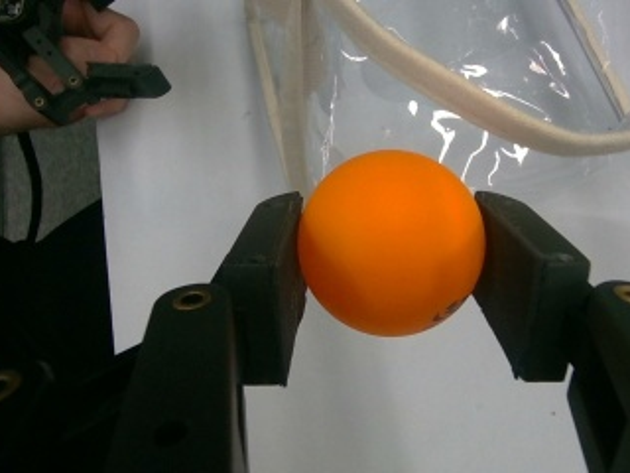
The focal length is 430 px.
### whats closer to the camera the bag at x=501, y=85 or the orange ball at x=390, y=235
orange ball

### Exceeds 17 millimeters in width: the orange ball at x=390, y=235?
yes

